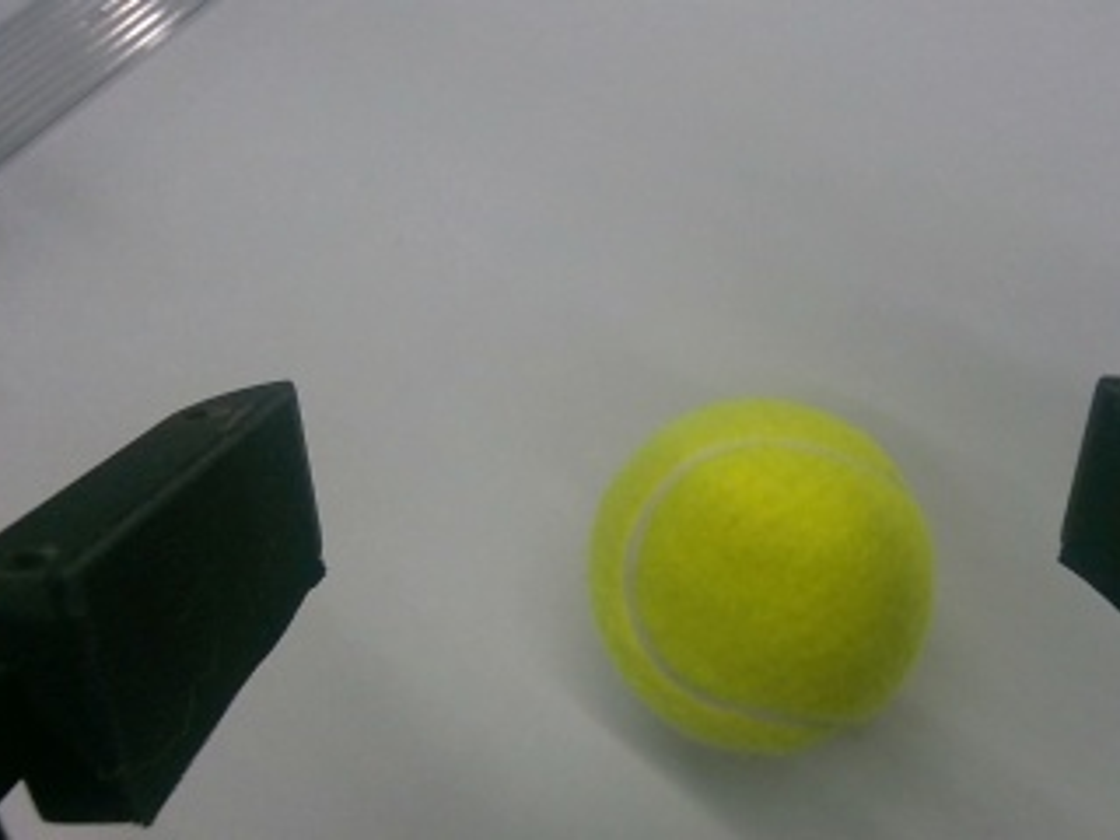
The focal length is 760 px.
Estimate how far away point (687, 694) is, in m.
0.127
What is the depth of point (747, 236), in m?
0.228
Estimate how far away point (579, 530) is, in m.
0.195
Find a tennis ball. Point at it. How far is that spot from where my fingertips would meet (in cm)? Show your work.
Where the fingertips would meet: pixel (695, 463), depth ≈ 11.2 cm
Tennis ball: pixel (761, 572), depth ≈ 11.8 cm
Ahead = object depth - fingertip depth = 11.8 - 11.2 = 0.6 cm
Right of the fingertips ≈ 1.1 cm
Down from the fingertips ≈ 1.7 cm
Straight-line distance = √(ahead² + right² + down²) = √(0.6² + 1.1² + 1.7²) = 2.1 cm
